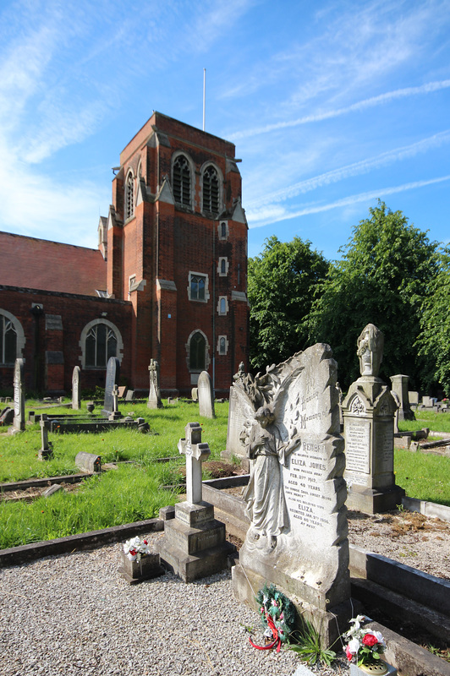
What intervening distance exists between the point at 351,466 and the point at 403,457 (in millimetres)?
2897

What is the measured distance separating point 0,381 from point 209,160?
18165mm

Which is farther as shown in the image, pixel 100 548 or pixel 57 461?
pixel 57 461

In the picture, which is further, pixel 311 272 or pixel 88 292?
pixel 311 272

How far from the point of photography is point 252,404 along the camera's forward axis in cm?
413

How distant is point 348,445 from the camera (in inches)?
270

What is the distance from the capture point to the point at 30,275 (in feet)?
80.4

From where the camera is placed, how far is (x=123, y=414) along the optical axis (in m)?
14.6

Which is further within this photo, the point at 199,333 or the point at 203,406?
the point at 199,333

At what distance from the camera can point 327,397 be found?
10.9 ft

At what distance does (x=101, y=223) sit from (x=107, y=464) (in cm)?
3022

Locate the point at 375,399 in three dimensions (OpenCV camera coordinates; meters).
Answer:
(2.46, 1.01, 6.62)

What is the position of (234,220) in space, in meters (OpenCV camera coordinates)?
(0.63, -7.61, 26.02)

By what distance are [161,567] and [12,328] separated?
1873cm

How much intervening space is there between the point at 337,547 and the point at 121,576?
2376 mm

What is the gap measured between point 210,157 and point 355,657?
27.5m

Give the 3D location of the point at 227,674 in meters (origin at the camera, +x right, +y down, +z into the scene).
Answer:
(0.01, 2.37, 2.84)

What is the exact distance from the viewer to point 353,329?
24359 mm

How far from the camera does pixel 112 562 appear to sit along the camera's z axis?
4535 mm

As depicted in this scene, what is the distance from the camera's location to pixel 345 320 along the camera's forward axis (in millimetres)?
25078

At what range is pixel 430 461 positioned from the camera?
331 inches

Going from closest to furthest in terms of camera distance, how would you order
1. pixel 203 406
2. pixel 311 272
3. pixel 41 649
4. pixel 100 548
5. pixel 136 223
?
pixel 41 649 → pixel 100 548 → pixel 203 406 → pixel 136 223 → pixel 311 272

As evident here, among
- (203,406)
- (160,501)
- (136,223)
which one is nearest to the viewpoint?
(160,501)
